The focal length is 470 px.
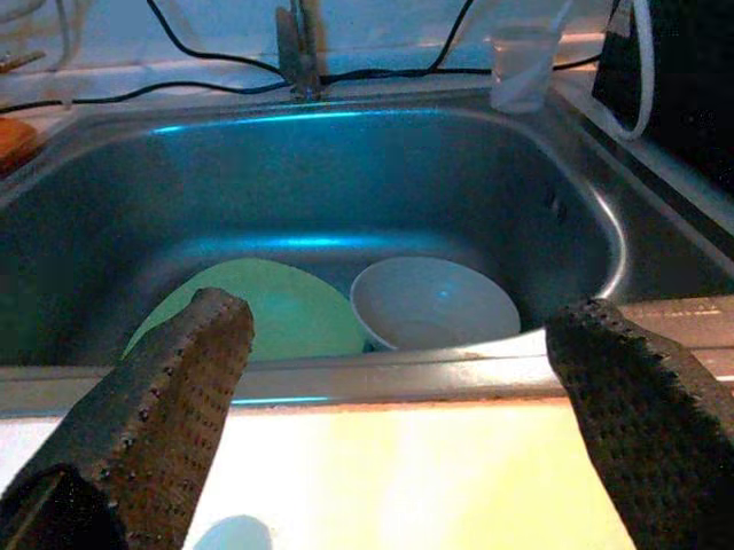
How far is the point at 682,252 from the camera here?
26.6cm

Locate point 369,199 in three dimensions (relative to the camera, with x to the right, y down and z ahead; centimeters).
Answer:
(0.6, -8.1, 54.5)

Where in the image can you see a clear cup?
(523, 63)

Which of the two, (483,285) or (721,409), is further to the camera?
(483,285)

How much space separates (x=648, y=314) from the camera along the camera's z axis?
22.7 centimetres

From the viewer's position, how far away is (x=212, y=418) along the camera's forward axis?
8.1 centimetres

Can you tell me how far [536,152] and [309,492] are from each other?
0.36 m

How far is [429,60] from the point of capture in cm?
55.4

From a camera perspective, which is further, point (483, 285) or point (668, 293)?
point (483, 285)

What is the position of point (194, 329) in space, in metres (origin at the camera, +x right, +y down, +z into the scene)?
(-0.029, 0.010, 0.077)

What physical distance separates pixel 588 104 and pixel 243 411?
1.435ft

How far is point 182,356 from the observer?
71 millimetres

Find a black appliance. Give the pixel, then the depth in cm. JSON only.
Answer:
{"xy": [678, 79], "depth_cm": 34.0}

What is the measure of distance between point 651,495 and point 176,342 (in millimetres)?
79

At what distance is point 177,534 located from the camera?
0.07 metres

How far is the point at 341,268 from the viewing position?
0.54 meters

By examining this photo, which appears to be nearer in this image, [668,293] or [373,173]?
[668,293]

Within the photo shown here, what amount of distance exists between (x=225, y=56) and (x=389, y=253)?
11.61 inches

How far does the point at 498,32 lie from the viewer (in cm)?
45.3

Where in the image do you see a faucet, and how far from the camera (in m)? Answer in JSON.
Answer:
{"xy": [301, 50], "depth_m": 0.480}
